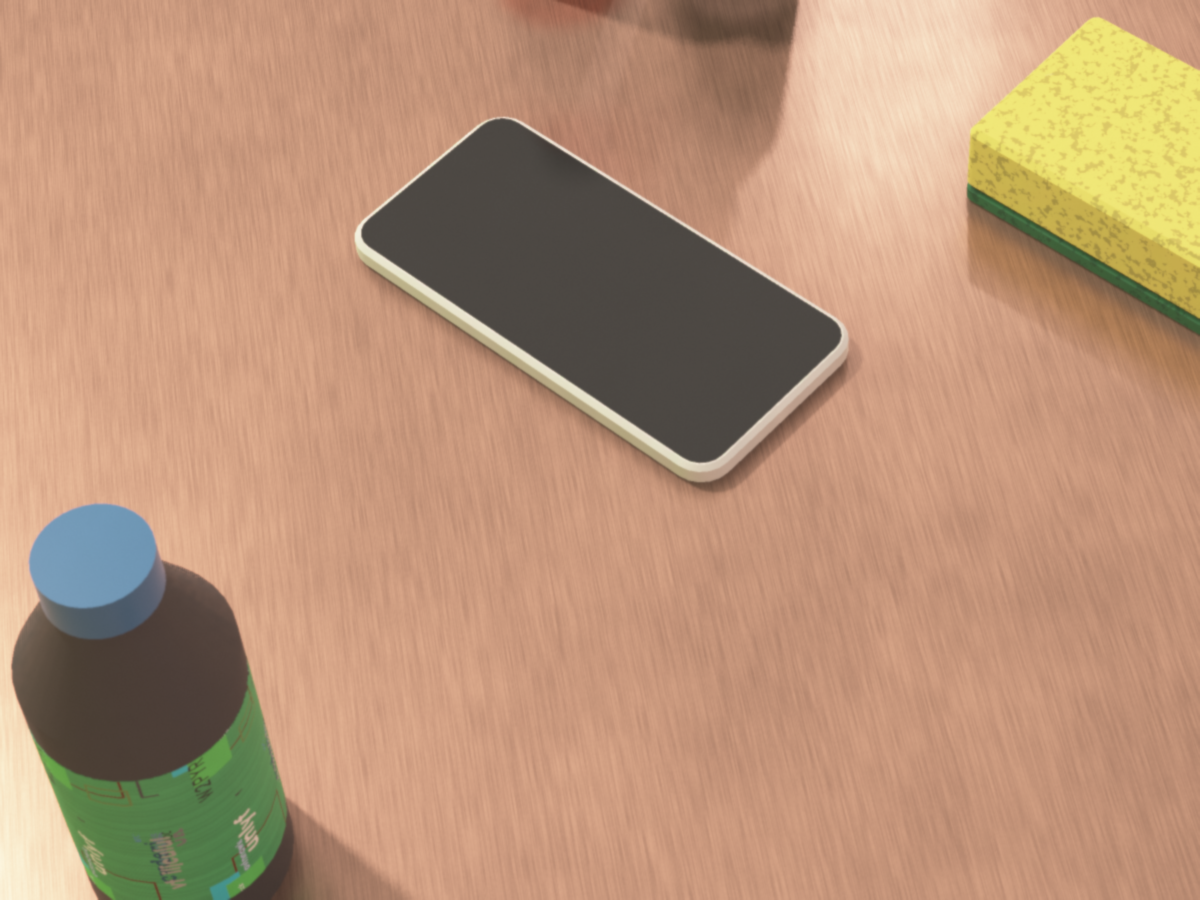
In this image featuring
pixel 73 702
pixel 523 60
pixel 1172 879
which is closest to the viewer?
pixel 73 702

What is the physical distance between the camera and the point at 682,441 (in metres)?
0.856

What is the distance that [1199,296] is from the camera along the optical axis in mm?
867

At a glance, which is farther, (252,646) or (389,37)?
(389,37)

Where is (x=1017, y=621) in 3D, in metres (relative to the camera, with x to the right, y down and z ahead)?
(0.118, 0.048, 0.821)

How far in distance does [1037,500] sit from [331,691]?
0.693 feet

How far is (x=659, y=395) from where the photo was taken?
867 mm

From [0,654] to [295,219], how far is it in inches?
7.06

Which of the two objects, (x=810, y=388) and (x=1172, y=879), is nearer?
(x=1172, y=879)

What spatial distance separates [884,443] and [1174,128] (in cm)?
13.6

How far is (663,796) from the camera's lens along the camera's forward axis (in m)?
0.793

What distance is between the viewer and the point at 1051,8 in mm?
968

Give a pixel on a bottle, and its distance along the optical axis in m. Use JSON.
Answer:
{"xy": [148, 718], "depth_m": 0.696}

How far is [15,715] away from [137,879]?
3.64 inches

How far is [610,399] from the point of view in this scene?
0.867 metres

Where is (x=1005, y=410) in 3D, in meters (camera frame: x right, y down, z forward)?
(0.121, -0.012, 0.867)

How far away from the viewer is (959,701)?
80.6 cm

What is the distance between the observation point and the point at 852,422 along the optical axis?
867 millimetres
